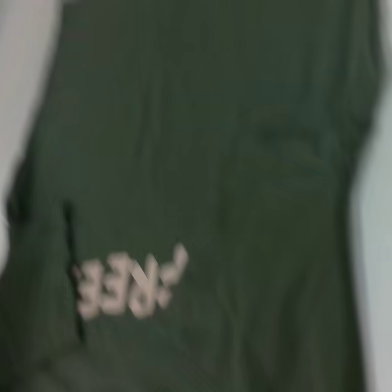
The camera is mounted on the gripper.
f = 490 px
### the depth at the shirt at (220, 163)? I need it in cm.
42.3 cm.

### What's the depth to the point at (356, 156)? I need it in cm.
32.3 cm.

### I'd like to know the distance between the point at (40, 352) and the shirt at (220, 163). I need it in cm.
27.8 cm.

